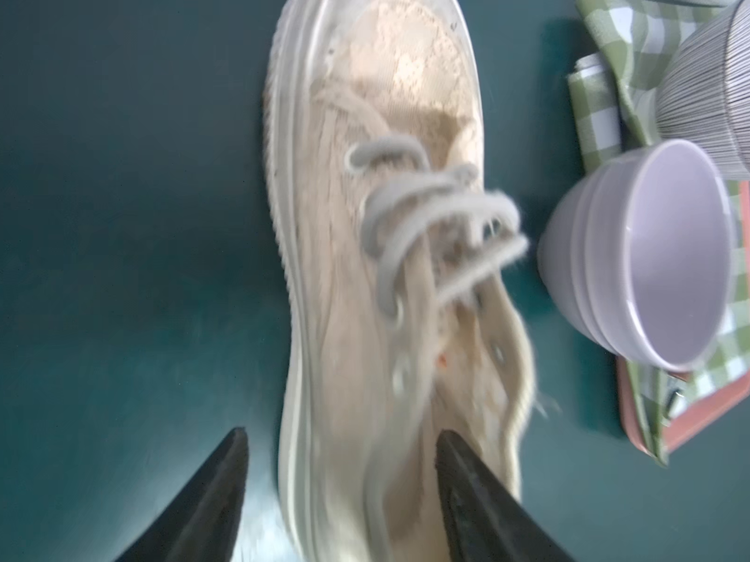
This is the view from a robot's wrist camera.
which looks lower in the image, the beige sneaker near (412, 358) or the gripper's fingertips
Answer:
the gripper's fingertips
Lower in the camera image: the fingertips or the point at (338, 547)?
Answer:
the point at (338, 547)
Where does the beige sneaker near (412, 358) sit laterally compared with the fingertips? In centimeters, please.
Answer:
right: 1.7 centimeters
